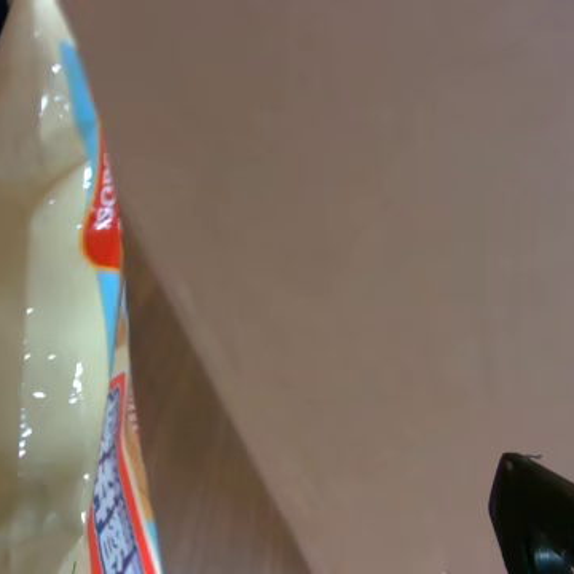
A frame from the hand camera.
The TCP must translate sideways to align with the cream snack packet located at (x=47, y=485), by 0.9 inches to the left.
In this image, the depth of the cream snack packet located at (x=47, y=485) is roughly 2.4 inches.
